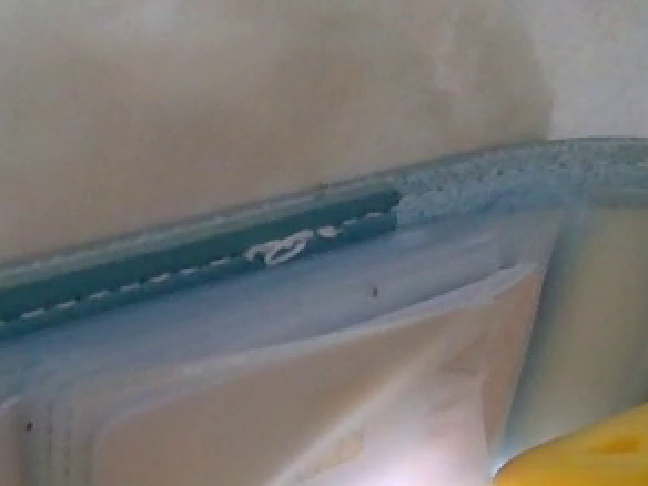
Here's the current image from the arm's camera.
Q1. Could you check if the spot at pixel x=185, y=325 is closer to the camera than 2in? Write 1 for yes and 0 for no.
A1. 0

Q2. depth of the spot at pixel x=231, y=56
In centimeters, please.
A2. 7.4

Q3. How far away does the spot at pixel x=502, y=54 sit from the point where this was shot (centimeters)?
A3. 9.6

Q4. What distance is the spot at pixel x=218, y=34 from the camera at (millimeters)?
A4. 72

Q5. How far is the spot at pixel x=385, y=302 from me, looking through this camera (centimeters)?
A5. 9.0

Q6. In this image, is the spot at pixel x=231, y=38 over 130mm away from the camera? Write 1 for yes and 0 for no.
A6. 0

